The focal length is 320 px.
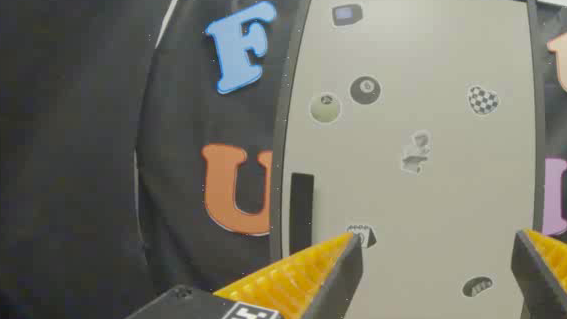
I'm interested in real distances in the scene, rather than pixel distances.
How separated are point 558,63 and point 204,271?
5.000ft

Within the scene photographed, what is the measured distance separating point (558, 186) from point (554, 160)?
0.108 meters

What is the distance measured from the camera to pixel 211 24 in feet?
3.816

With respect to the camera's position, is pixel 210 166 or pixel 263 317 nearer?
pixel 263 317

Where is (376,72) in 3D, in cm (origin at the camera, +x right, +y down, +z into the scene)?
(13.2, -14.6, 44.0)

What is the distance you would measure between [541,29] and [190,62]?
4.392 feet

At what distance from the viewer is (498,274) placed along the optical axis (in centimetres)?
37.6

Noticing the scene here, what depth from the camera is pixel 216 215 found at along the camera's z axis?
1069mm

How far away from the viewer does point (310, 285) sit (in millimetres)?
121

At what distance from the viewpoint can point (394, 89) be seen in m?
0.431

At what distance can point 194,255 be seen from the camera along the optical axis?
1075 millimetres

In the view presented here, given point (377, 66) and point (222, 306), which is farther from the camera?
point (377, 66)

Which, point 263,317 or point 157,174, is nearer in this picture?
point 263,317

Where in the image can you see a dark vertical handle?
[302,212]

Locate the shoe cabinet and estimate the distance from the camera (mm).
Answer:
[419,74], 421 mm

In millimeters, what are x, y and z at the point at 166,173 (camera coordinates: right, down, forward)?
(-446, 74, 1132)

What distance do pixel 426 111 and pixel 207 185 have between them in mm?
840

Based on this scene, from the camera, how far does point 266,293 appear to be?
0.370 feet

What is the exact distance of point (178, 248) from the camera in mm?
1095
